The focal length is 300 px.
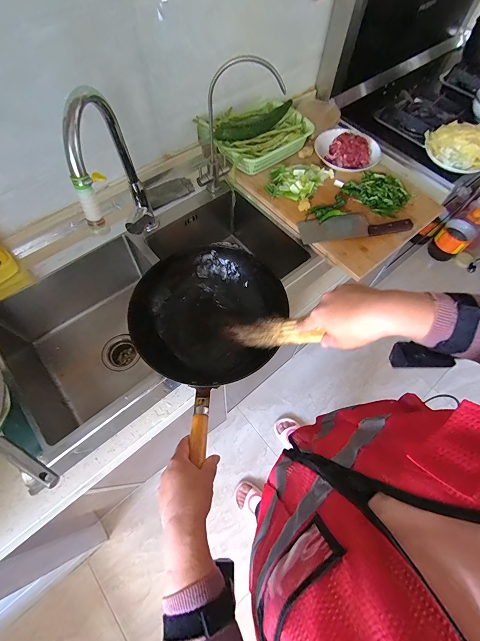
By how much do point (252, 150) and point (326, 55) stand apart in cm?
45.9

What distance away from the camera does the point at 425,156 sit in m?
0.919

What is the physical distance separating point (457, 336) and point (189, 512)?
360 mm

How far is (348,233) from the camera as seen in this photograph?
795 millimetres

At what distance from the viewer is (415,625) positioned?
0.172 metres

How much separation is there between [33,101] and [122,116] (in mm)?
182

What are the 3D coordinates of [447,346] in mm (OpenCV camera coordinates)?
(227, 28, 324)

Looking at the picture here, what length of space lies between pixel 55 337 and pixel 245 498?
2.962 ft

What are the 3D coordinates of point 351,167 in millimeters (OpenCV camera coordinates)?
(332, -454, 877)

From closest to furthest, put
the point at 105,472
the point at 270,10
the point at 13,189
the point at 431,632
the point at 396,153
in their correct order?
the point at 431,632
the point at 105,472
the point at 13,189
the point at 270,10
the point at 396,153

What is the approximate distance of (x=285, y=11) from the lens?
2.678ft

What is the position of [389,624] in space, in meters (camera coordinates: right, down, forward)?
(0.090, 0.182, 0.177)

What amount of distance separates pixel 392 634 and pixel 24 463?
461 mm

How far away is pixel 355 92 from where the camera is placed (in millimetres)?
1348

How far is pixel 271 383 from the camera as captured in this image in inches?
53.90

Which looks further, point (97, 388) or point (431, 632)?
point (97, 388)

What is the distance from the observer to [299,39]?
2.886 feet

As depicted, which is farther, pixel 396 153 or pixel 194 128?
pixel 396 153

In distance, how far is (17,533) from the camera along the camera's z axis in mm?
505

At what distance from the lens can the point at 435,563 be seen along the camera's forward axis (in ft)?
0.630

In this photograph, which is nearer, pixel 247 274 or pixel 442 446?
pixel 442 446

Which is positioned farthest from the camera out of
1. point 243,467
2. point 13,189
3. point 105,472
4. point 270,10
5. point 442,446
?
point 243,467

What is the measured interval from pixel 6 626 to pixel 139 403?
1.114m
